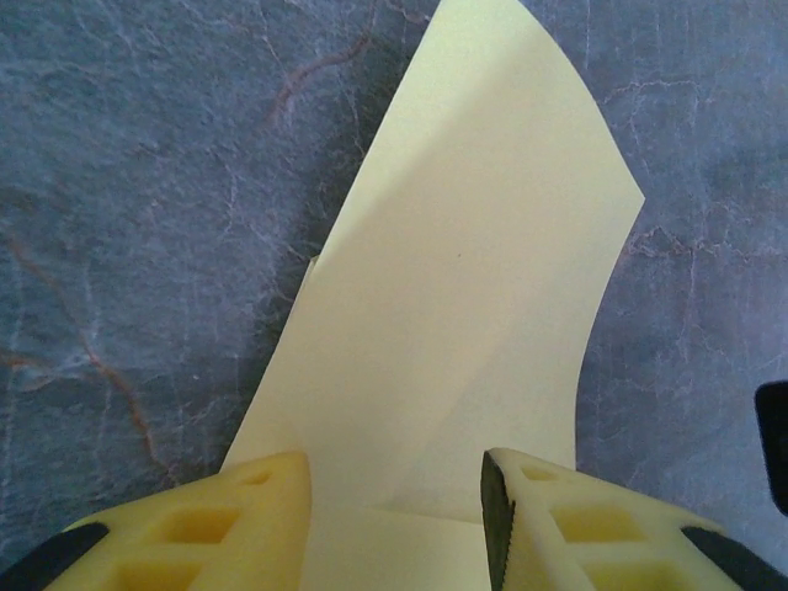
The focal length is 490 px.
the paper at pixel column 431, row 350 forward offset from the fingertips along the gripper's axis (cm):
2.7
